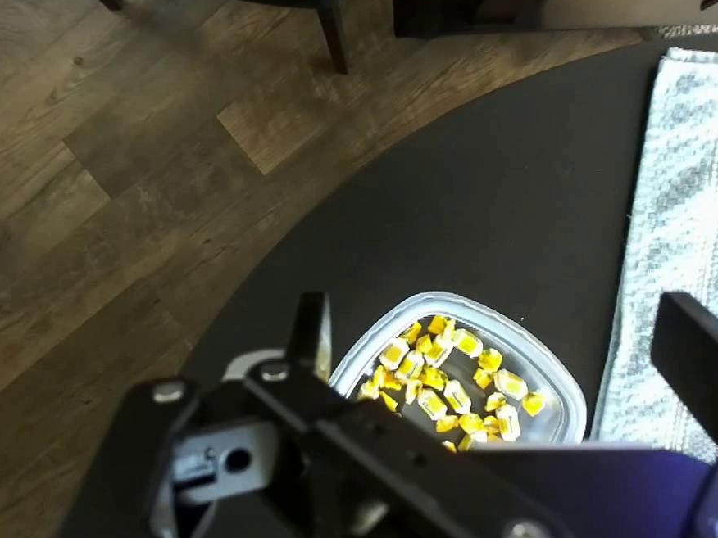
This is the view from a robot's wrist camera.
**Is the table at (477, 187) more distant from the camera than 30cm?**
yes

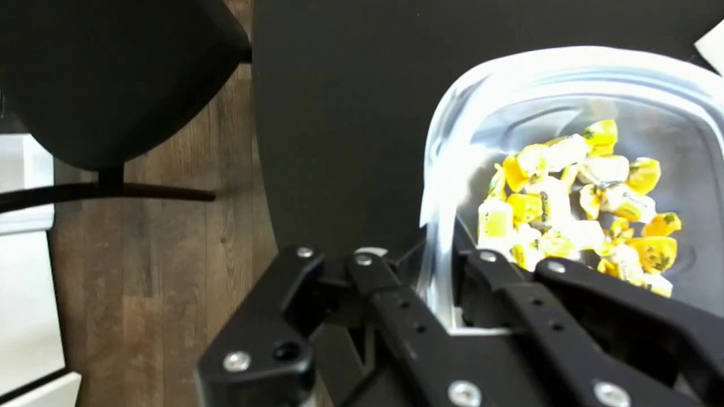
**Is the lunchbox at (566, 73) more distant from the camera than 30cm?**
no

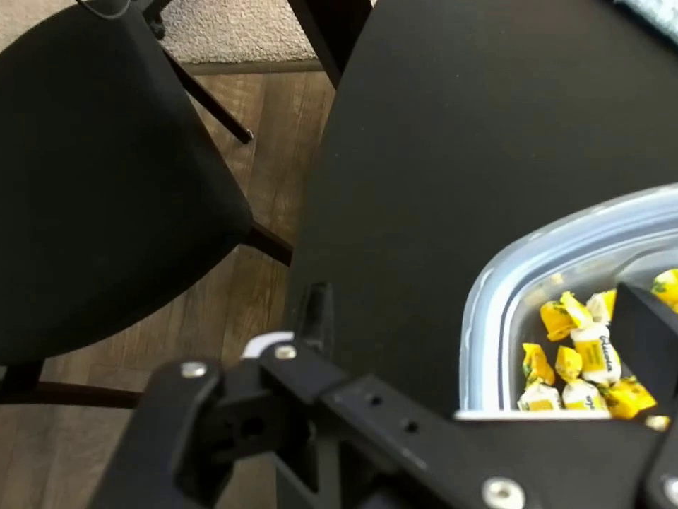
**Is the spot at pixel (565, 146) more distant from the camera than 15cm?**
yes

